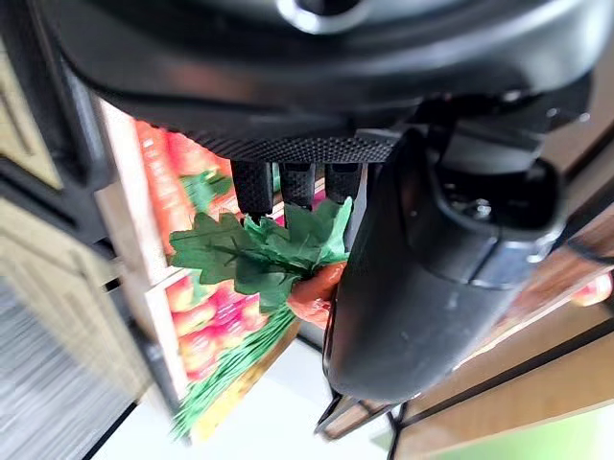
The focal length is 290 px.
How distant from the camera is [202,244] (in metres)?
0.139

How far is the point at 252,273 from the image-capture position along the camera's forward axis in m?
0.132

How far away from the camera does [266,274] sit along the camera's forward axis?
0.131m

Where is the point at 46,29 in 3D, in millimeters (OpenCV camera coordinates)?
(-141, -110, 143)

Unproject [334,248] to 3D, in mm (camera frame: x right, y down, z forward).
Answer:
(6, 3, 132)

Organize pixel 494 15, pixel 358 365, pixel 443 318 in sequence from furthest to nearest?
pixel 358 365 → pixel 443 318 → pixel 494 15

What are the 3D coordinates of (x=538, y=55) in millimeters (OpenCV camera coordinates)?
(30, -26, 39)

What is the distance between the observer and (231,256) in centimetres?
13.5

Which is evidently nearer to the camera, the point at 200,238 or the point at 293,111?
the point at 293,111

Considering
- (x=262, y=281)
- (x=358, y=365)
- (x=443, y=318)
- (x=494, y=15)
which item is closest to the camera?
(x=494, y=15)

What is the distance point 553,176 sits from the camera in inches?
2.10

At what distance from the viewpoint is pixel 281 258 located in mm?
131

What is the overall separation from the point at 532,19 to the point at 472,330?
5.4cm

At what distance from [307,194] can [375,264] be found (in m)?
0.079

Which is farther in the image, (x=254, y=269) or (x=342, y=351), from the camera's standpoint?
(x=254, y=269)

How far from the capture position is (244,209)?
134 mm

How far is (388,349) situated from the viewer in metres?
0.071

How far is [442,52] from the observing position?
39 mm

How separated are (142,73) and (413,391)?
9.3 cm

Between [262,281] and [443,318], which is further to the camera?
[262,281]
